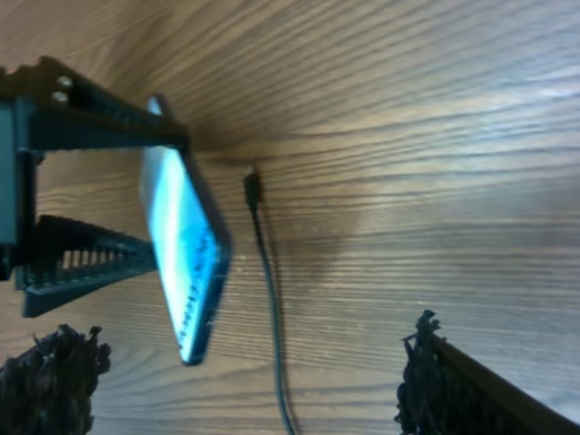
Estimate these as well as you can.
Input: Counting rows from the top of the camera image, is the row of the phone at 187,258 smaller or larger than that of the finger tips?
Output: smaller
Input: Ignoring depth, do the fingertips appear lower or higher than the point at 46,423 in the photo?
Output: higher
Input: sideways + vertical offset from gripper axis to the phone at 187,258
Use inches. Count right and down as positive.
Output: -1.2, 1.4
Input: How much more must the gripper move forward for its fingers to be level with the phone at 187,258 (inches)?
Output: 3.7
